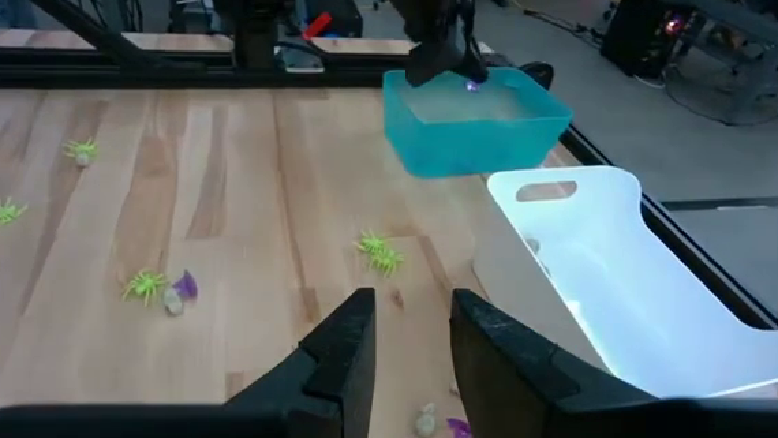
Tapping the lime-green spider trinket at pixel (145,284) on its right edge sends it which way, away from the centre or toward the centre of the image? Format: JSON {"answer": "away from the centre"}
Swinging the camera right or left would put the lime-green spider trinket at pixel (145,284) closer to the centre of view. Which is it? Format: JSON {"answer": "left"}
